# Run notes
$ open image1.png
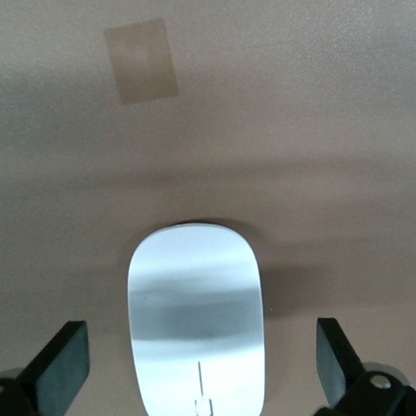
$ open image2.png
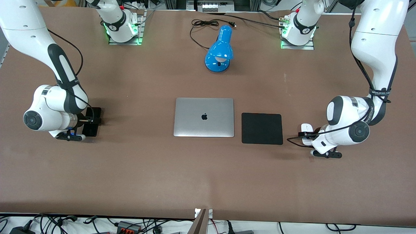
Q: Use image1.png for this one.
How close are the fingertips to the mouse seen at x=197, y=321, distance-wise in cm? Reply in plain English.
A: About 0.7 centimeters straight-line.
